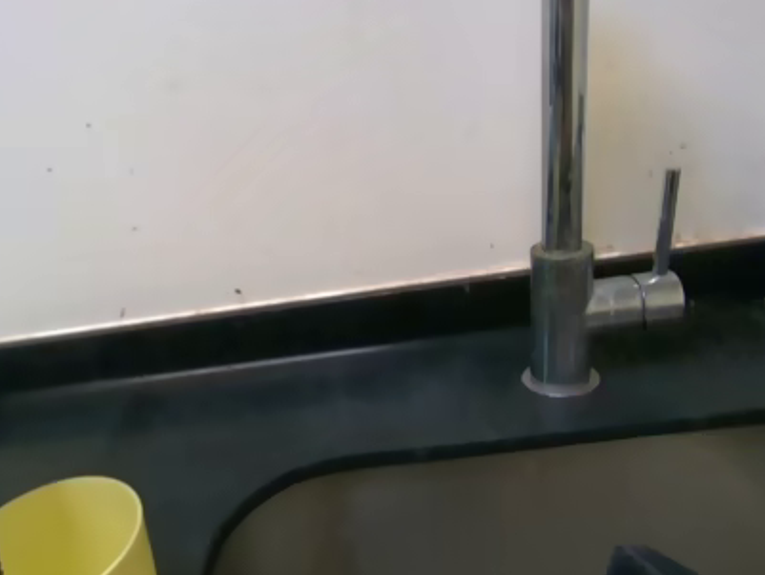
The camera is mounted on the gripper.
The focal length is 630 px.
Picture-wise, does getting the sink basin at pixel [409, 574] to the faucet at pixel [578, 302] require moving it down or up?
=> up
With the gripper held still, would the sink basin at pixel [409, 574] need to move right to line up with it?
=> no
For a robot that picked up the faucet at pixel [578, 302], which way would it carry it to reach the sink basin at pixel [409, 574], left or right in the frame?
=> left
